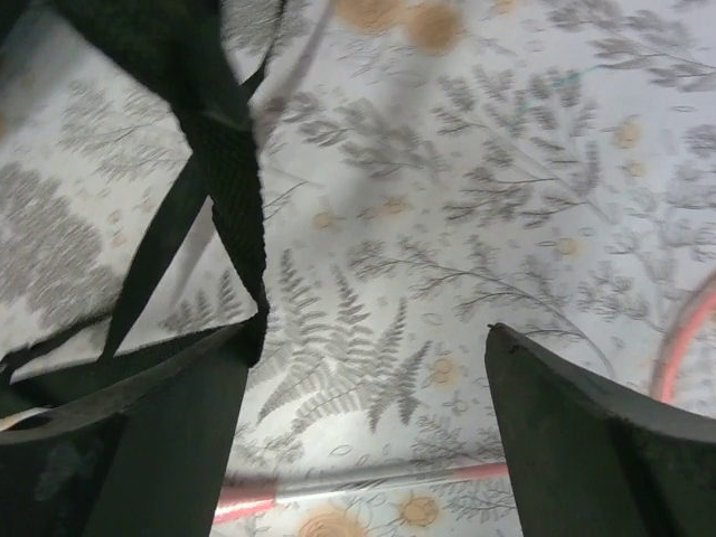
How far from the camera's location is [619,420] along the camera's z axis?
74 millimetres

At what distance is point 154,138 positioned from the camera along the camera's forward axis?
290 millimetres

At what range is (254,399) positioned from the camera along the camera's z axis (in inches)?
11.12

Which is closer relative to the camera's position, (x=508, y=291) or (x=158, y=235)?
(x=508, y=291)

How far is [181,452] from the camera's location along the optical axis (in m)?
0.100

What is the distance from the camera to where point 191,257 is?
0.287m

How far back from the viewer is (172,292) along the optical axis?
28.9cm

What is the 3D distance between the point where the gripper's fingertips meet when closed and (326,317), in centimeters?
13.0

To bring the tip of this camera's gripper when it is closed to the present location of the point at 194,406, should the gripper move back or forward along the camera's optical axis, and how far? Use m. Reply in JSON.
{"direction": "back", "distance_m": 0.043}

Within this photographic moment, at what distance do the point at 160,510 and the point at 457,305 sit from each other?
0.202 m

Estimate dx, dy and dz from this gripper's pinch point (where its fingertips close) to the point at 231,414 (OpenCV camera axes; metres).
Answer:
(-0.038, 0.021, -0.014)

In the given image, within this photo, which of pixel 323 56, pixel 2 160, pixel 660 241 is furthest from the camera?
pixel 2 160

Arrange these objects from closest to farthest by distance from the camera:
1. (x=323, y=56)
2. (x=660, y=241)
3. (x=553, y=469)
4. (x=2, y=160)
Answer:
(x=553, y=469)
(x=660, y=241)
(x=323, y=56)
(x=2, y=160)

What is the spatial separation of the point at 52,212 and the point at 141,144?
0.070 metres

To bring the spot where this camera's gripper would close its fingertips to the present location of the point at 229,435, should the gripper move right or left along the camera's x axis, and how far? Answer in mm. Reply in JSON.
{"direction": "left", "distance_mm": 38}

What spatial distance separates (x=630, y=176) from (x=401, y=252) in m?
0.130

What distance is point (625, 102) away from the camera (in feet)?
0.843

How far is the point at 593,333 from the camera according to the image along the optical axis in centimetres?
25.9

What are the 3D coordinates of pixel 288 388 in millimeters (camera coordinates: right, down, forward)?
(-40, 70, 280)

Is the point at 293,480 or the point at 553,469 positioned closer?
the point at 553,469

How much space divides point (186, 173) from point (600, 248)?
23.9 cm

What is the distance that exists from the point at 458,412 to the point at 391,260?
93mm

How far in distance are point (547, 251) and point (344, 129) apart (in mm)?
132

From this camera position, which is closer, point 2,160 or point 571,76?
point 571,76

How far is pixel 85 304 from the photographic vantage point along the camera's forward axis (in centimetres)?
29.5

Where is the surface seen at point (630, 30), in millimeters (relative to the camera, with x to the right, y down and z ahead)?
(147, -128, 257)

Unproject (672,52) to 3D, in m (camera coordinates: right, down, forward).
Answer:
(0.169, -0.116, 0.254)
